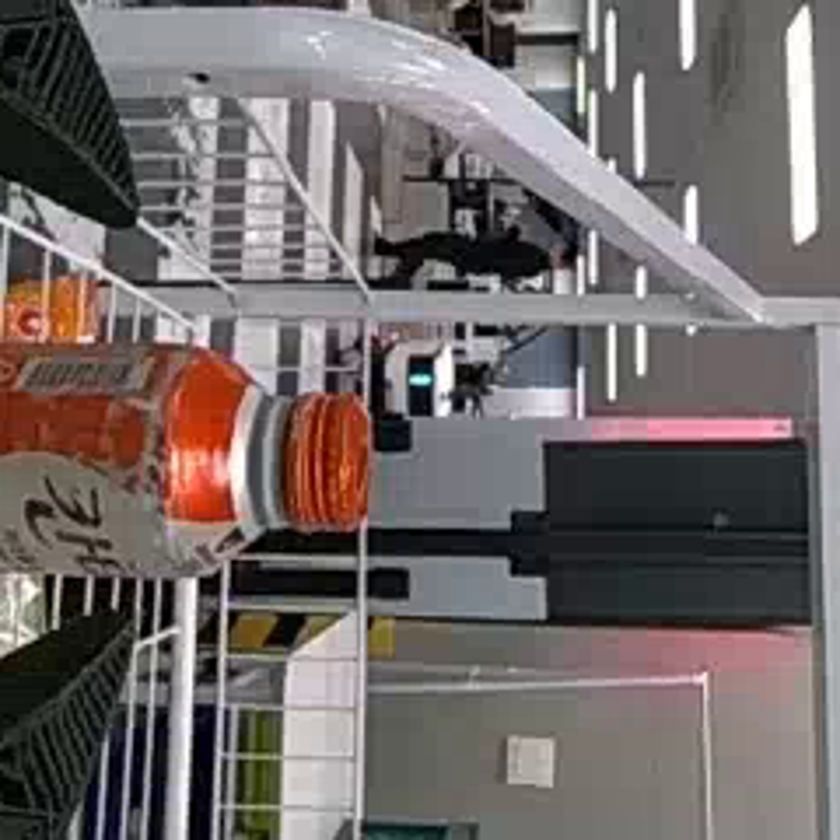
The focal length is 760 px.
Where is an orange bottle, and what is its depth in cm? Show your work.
Pixel: (47, 456)
Edge pixels: (100, 574), (106, 343)
Size in the image = sqrt((106 - 100)**2 + (574 - 343)**2) = 231 px
Real size ~ 6.0 cm
Distance = focal length * real size / size in the image = 760 * 6.0 / 231 = 19.7 cm
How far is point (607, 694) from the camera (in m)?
1.944
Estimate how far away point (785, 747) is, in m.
1.872
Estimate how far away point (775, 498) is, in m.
1.311
